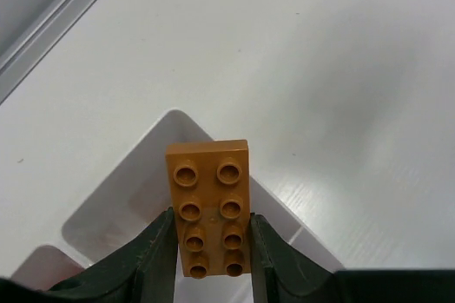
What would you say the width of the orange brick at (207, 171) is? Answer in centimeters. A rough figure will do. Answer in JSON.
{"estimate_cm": 3}
